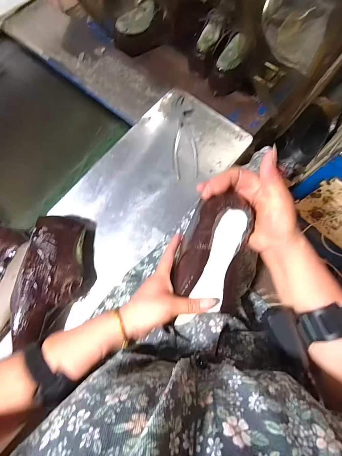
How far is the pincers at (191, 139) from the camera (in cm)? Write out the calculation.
Edges: (180, 95), (180, 179)
True span ≈ 18.0 cm
Span in pixels = 179 - 95 = 84 px
Focal length ≈ 260 px
Depth = focal length · true span / span in pixels = 260 · 18.0 / 84 = 55.7 cm
